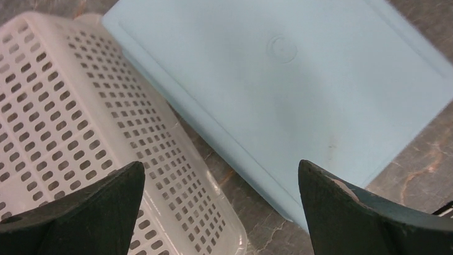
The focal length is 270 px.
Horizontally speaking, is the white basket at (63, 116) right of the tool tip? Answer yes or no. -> No.
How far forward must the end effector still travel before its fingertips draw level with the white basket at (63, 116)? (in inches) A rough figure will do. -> 3in.
